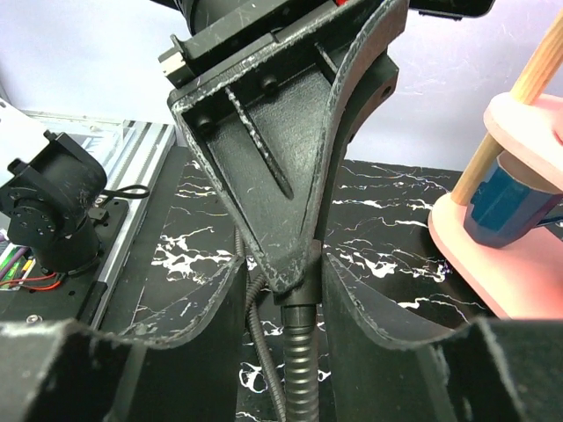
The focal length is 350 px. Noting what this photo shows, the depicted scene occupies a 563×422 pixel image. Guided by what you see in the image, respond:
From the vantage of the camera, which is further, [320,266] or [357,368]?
[320,266]

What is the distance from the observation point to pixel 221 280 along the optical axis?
110 millimetres

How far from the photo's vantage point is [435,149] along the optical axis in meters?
0.643

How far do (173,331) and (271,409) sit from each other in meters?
0.291

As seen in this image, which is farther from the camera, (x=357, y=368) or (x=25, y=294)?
(x=25, y=294)

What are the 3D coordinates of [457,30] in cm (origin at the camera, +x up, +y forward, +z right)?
(27.0, 49.8, 25.3)

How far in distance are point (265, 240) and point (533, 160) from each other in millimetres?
323

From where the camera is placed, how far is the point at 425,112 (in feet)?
1.939

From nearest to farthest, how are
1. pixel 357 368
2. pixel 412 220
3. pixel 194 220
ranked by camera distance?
pixel 357 368 < pixel 194 220 < pixel 412 220

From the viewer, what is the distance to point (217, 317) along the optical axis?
0.298 feet

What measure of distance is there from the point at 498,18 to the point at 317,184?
21.01 inches

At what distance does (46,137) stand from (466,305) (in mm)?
492

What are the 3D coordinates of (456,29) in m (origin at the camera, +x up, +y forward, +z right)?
(0.271, 0.497, 0.250)

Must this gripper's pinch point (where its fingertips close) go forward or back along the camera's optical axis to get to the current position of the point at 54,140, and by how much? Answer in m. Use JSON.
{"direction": "forward", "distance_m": 0.162}

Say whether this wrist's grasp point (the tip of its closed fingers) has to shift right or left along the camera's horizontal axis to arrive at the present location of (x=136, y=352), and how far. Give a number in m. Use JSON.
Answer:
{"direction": "left", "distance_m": 0.018}

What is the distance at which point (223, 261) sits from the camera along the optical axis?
42.9 cm

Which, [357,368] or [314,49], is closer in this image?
[357,368]

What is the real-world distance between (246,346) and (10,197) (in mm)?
255

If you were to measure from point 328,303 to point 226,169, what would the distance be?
0.067 meters

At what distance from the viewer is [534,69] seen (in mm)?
378

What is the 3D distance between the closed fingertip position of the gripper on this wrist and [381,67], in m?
0.102

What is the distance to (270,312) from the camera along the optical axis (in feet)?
1.270

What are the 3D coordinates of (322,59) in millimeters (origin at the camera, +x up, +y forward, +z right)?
(61, 134, 15)

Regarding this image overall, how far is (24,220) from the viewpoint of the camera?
0.987 ft

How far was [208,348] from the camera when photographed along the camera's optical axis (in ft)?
0.263

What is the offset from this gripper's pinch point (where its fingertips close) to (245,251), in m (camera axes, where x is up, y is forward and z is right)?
(-0.027, 0.294, -0.048)

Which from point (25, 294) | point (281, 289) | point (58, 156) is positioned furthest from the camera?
point (25, 294)
